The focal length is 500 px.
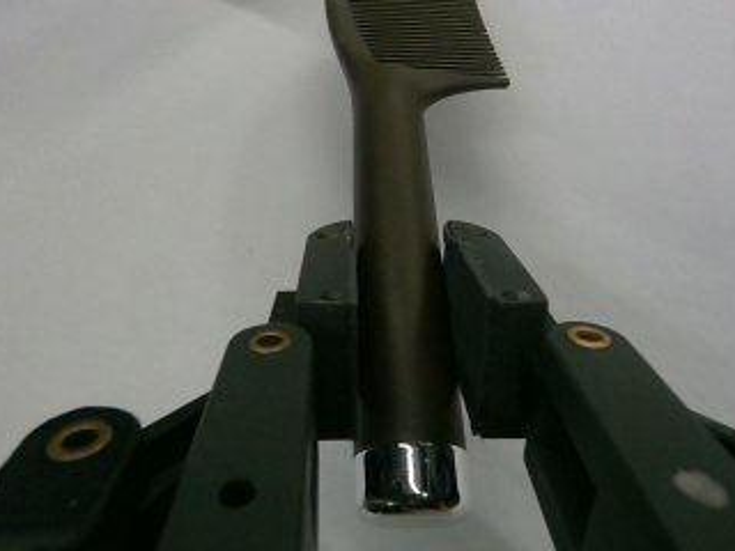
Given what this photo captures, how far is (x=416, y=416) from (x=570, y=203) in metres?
0.113

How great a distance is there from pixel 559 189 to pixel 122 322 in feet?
0.502

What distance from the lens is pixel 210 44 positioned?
0.242m

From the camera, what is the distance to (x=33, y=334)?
0.173 meters

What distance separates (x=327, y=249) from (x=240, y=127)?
0.453ft

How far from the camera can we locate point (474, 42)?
0.146 metres

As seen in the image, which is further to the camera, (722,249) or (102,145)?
(102,145)

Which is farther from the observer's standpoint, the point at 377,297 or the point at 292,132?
the point at 292,132

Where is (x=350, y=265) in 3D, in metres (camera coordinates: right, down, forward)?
(-0.003, -0.002, 0.084)

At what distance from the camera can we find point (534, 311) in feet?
0.232

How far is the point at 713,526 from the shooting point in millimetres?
41

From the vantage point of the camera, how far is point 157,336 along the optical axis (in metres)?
0.163

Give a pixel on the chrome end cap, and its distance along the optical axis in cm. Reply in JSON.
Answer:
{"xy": [407, 476], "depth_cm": 7.1}

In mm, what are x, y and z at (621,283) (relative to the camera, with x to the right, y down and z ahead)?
(73, 2, 144)

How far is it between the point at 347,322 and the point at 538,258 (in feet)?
0.324

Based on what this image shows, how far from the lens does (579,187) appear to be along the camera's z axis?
16.4 centimetres

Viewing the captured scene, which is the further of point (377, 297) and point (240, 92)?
point (240, 92)

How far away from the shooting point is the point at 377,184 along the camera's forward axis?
9.9 centimetres
